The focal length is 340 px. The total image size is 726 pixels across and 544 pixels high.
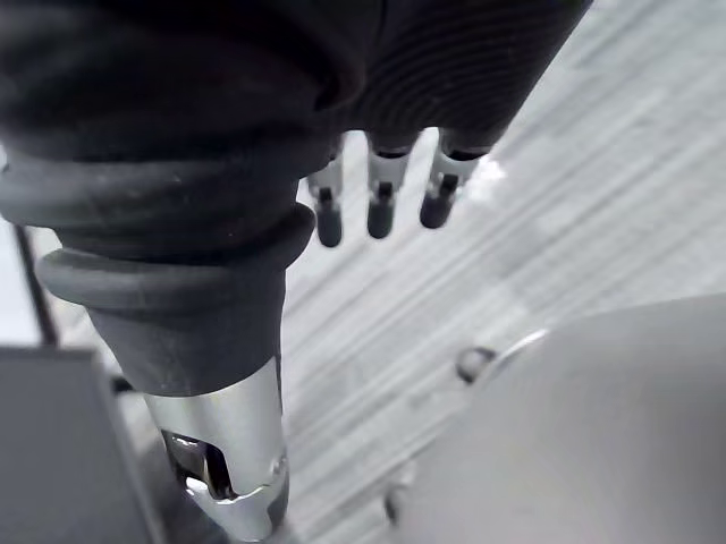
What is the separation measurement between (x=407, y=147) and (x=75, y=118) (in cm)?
11.7

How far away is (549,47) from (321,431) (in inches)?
26.91

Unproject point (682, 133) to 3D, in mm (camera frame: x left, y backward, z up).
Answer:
(-499, -511, 232)

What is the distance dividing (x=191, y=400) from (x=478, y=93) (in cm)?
9.3

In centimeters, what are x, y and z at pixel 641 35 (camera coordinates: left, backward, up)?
(-47.3, -55.0, 41.1)

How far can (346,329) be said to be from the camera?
673 millimetres

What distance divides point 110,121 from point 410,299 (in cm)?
60.9

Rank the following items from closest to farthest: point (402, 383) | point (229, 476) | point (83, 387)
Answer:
point (229, 476)
point (83, 387)
point (402, 383)

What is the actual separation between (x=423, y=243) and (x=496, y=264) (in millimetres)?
133

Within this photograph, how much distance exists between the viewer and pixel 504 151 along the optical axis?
60.9cm

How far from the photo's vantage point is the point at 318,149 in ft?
0.209

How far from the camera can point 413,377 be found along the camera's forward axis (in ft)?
2.005

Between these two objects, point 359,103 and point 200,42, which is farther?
point 359,103

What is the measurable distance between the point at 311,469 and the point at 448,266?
0.462 m

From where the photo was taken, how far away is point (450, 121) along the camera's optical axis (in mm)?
91

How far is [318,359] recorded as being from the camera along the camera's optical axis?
685 mm

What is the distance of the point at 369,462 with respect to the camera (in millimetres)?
614

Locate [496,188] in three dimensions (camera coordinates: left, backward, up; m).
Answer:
(-0.252, -0.606, 0.171)

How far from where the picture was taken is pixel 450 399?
57.6 centimetres

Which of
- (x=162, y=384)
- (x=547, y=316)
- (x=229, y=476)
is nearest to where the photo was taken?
(x=162, y=384)

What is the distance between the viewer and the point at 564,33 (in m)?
0.069

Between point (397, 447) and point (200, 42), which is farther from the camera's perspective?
point (397, 447)

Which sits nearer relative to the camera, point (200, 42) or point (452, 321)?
point (200, 42)
